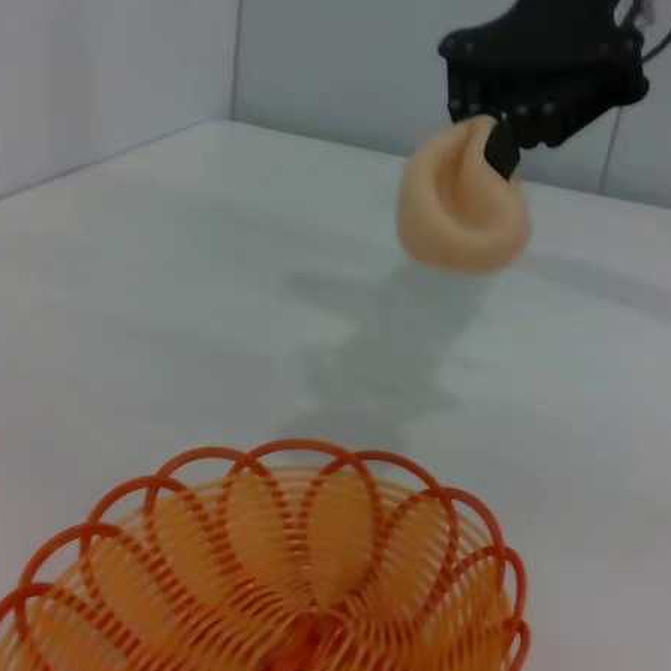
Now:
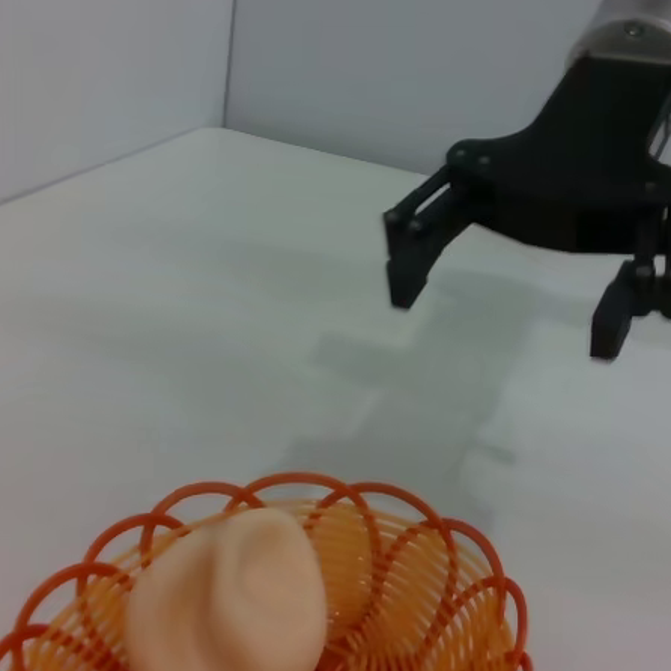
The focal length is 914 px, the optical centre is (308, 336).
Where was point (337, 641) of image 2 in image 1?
[336, 606]
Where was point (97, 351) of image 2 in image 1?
[101, 332]
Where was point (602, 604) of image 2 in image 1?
[599, 574]
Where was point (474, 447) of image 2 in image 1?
[474, 425]
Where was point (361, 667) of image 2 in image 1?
[360, 631]
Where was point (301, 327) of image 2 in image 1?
[304, 310]
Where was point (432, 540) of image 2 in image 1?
[433, 509]
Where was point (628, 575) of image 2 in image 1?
[626, 547]
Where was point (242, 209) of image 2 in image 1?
[247, 199]
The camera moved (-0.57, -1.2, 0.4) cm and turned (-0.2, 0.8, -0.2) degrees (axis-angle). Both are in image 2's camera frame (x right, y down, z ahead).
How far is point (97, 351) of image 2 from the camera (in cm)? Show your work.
Same point in image 1: (101, 332)
Lens distortion: small
Corrected for the turn = (101, 332) rotated by (0.2, -0.8, 0.2) degrees = (88, 328)
Parallax in y = 328 - 351 = -23 px
Pixels from centre = 328 - 336 = -8 px
Depth = (focal length * move down - pixels from centre * move ahead) / parallax = (914 * (-1.2) - (-8) * 0.4) / (-23) = (-1096.8 - (-3.2)) / (-23) = -1093.6 / (-23) = 47.5 cm
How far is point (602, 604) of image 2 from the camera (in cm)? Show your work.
Same point in image 1: (599, 574)
Lens distortion: small
Corrected for the turn = (599, 574) rotated by (0.2, -0.8, 0.2) degrees = (584, 571)
Parallax in y = 571 - 604 = -33 px
Pixels from centre = 571 - 336 = 235 px
Depth = (focal length * move down - pixels from centre * move ahead) / parallax = (914 * (-1.2) - 235 * 0.4) / (-33) = (-1096.8 - 94) / (-33) = -1190.8 / (-33) = 36.1 cm
